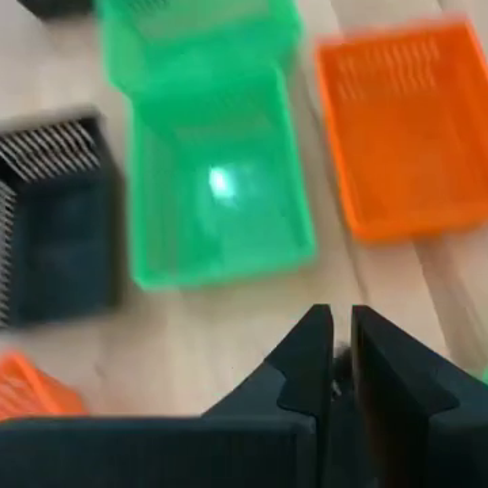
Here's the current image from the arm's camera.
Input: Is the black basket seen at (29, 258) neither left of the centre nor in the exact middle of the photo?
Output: no
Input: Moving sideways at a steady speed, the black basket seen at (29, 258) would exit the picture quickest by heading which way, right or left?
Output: left
